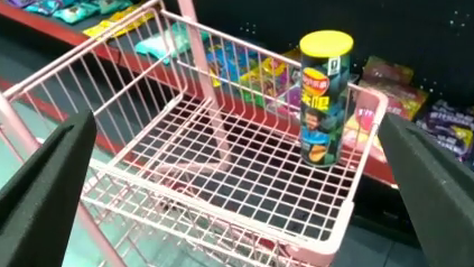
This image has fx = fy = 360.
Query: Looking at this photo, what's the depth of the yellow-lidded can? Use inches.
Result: The camera is 20.6 inches from the yellow-lidded can.
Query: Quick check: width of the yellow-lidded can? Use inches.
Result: Around 2.7 inches, I'd say.
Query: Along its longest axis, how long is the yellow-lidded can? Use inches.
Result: I'd put the yellow-lidded can at 8.6 inches.
